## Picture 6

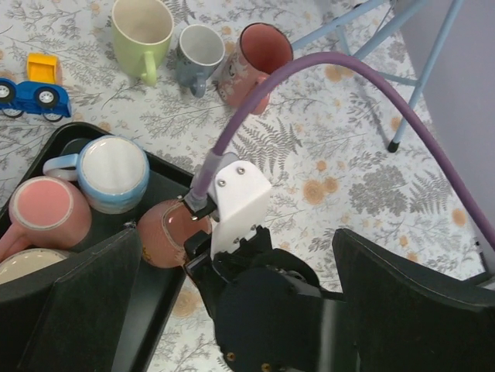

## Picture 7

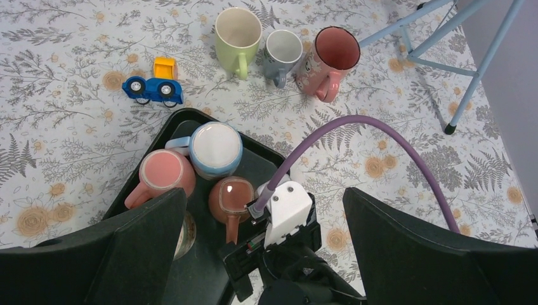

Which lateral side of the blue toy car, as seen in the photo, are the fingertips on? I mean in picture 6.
right
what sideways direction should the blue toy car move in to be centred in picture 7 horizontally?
right
